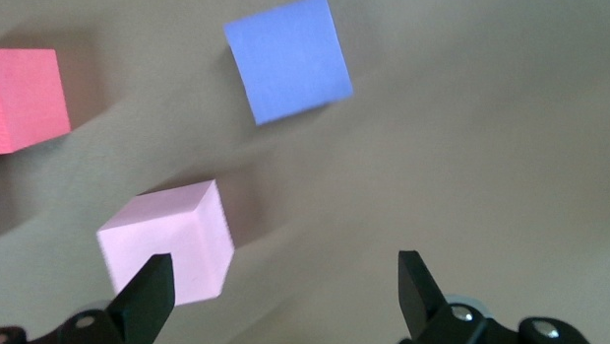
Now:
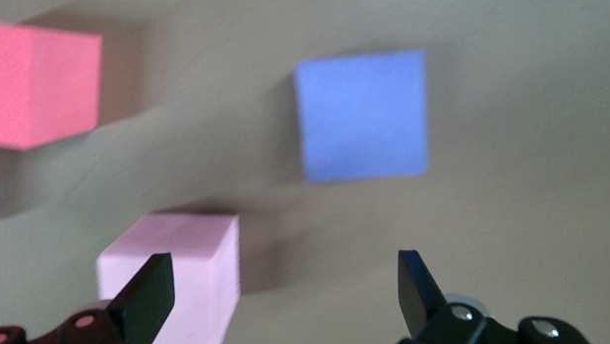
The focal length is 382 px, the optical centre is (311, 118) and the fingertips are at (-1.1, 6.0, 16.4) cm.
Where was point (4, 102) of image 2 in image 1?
out of view
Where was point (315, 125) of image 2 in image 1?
[252, 75]
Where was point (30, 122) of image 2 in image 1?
[7, 132]
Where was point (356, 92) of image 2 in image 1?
[279, 38]
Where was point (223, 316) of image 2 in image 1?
[220, 263]
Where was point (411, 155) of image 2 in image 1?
[339, 80]
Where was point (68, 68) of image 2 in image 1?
[31, 79]
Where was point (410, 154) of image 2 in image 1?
[338, 79]
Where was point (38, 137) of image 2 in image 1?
[19, 144]
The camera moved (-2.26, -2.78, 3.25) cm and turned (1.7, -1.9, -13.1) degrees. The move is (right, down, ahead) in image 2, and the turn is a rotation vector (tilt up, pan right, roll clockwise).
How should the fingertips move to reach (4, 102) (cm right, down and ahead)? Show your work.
Same point in image 1: out of view, so can't triangulate
Depth ~ 18.8 cm
Right of the camera ~ -15.3 cm
Down from the camera ~ -0.8 cm
From the fingertips = (right, down, depth) - fingertips = (-15.3, -0.8, 18.8) - (-1.1, 6.0, 16.4) = (-14.2, -6.8, 2.4) cm
Is that point where the fingertips would close? no
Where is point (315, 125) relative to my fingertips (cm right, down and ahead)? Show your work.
Same point in image 1: (252, 75)
Lens distortion: small
With the camera's turn undone = (252, 75) rotated by (-1.7, 1.9, 13.1) degrees = (275, 76)
Parallax in y = 76 - 125 = -49 px
Pixels from centre = 76 - 118 = -42 px
Depth = (focal length * move down - pixels from centre * move ahead) / parallax = (382 * (-2.78) - (-42) * 3.25) / (-49) = (-1061.96 - (-136.5)) / (-49) = -925.46 / (-49) = 18.9 cm
Right of the camera = (x - centre x) * depth / focal length = (315 - 311) * 18.9 / 382 = 0.2 cm
Down from the camera = (y - centre y) * depth / focal length = (125 - 118) * 18.9 / 382 = 0.3 cm
From the fingertips = (right, down, depth) - fingertips = (0.2, 0.3, 18.9) - (-1.1, 6.0, 16.4) = (1.3, -5.7, 2.5) cm
Is that point where the fingertips would close? no
